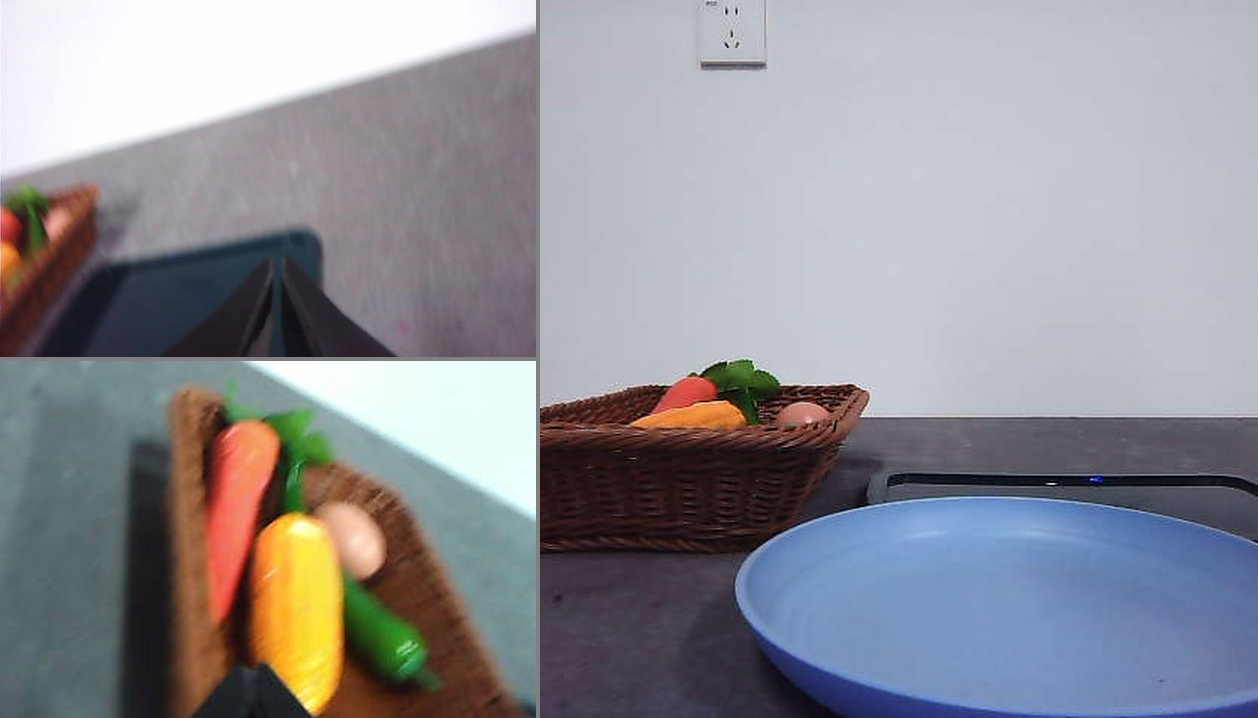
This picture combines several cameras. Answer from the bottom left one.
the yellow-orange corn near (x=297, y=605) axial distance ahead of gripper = 19.1cm
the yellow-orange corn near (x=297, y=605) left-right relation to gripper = Right
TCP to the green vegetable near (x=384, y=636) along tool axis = 23.2cm
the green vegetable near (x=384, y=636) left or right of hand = Right
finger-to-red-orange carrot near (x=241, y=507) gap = 26.6cm
